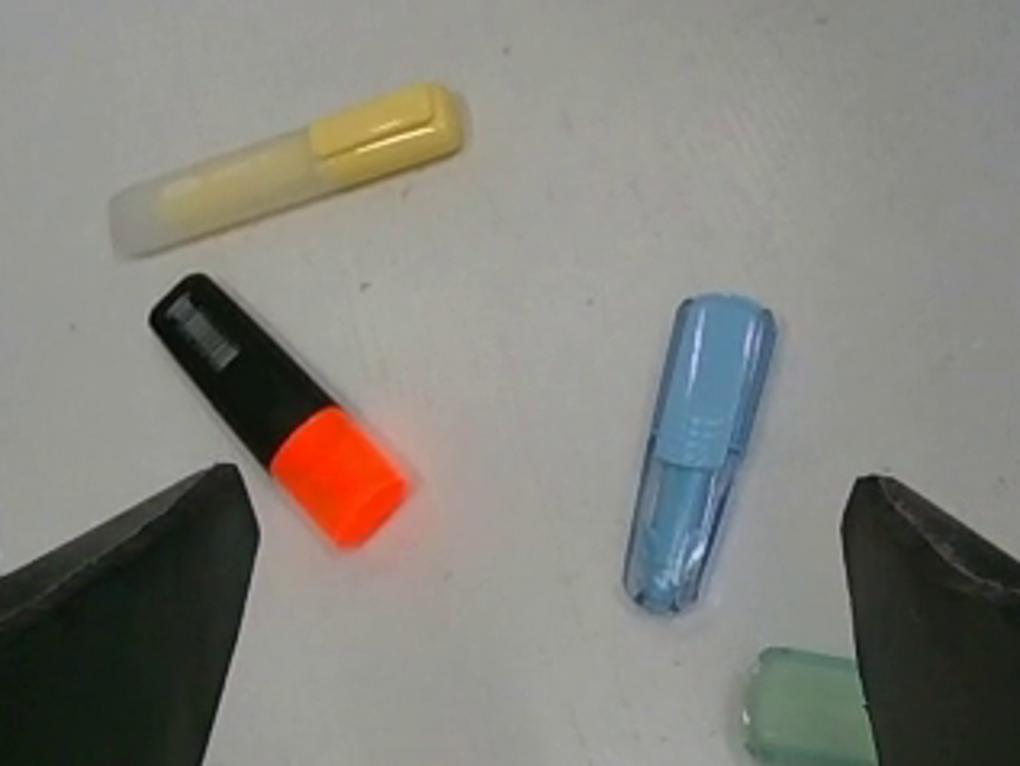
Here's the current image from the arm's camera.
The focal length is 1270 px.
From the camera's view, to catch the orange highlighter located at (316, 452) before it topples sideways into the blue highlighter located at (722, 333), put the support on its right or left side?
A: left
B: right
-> B: right
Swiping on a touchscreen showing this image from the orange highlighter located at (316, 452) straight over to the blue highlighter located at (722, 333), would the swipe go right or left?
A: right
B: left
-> A: right
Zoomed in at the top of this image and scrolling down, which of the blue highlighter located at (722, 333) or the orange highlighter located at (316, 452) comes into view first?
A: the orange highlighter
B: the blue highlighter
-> B: the blue highlighter
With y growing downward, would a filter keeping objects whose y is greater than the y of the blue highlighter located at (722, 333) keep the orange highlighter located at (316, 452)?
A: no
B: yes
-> B: yes
